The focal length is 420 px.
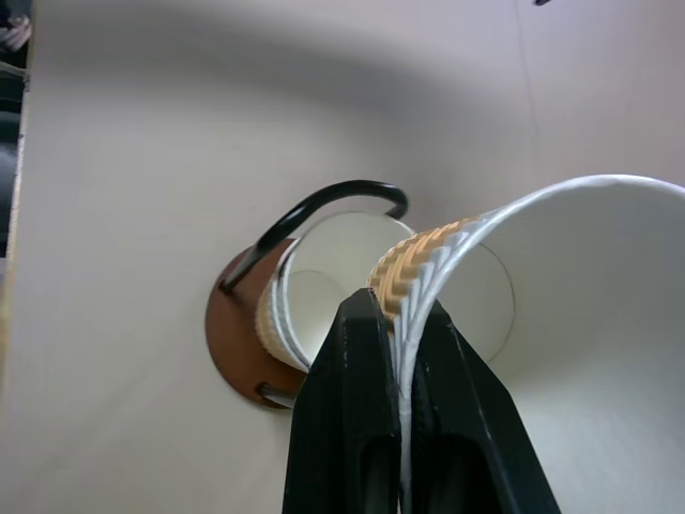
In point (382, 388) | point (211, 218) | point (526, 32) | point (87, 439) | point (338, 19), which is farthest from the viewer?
point (526, 32)

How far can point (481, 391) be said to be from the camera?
0.061 m

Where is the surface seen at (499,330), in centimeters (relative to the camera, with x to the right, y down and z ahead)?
(5.2, 2.4, 13.6)

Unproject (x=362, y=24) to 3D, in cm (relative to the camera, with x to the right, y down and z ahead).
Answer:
(2.1, -19.4, 34.7)

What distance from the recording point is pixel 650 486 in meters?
0.096

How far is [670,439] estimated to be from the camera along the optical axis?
0.097 meters

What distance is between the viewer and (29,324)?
0.215 m

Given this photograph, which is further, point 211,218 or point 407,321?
point 211,218

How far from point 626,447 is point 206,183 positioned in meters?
0.244

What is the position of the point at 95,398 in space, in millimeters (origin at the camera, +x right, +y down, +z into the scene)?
(-127, 75, 220)

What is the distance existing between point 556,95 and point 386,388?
475 millimetres

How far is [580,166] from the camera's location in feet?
1.400

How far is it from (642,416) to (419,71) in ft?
1.081

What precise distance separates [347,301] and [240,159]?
22.4cm

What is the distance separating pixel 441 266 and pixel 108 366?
219 mm

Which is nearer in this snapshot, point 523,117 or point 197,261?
point 197,261

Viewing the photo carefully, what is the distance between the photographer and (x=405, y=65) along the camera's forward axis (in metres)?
0.358

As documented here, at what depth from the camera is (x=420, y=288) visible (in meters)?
0.068

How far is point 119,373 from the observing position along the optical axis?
22.7 cm

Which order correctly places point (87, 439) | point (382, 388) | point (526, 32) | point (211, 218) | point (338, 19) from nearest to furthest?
point (382, 388), point (87, 439), point (211, 218), point (338, 19), point (526, 32)

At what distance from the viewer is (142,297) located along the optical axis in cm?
23.9

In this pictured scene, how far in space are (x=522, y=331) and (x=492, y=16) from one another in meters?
0.405

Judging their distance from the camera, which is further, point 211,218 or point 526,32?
point 526,32
